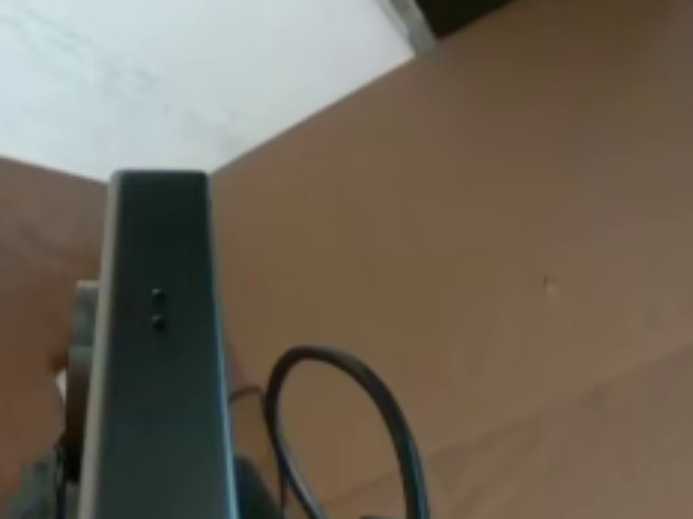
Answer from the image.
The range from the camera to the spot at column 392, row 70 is 1.169 m.
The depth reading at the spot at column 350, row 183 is 1.177 m.
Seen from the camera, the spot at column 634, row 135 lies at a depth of 1.093 m.
